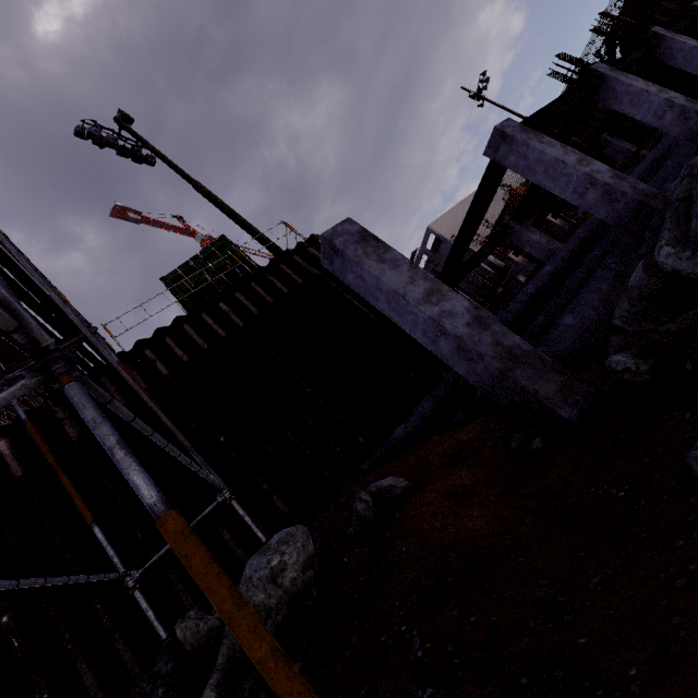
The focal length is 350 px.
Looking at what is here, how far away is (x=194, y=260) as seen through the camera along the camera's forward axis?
1098 cm

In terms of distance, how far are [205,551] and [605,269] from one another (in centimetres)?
886

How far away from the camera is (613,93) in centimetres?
938

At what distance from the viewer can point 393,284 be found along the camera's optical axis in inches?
188

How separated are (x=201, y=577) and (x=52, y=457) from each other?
18.1 feet

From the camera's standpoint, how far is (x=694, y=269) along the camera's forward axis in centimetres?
375

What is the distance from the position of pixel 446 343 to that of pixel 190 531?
383 cm

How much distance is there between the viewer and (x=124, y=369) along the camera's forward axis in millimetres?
6020

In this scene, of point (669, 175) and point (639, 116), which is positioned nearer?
point (639, 116)

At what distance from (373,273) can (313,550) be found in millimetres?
3415

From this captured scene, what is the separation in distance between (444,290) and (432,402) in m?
3.05

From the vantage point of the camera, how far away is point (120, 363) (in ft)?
19.9

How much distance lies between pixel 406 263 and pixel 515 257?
17.8 meters

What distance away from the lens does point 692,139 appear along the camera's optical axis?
8875mm

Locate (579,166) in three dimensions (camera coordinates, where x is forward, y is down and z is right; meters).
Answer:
(6.75, -3.53, 4.46)

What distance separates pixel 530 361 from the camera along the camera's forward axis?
14.1 feet

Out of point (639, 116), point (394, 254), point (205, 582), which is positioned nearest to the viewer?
point (205, 582)

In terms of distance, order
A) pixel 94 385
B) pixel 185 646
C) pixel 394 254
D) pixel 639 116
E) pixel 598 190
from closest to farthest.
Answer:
pixel 94 385
pixel 185 646
pixel 394 254
pixel 598 190
pixel 639 116

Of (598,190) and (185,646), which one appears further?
(598,190)

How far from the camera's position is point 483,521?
3.30m

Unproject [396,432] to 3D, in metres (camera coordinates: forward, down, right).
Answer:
(6.84, 1.64, 0.93)

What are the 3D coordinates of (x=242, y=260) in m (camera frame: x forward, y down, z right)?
(10.98, -2.80, -3.35)
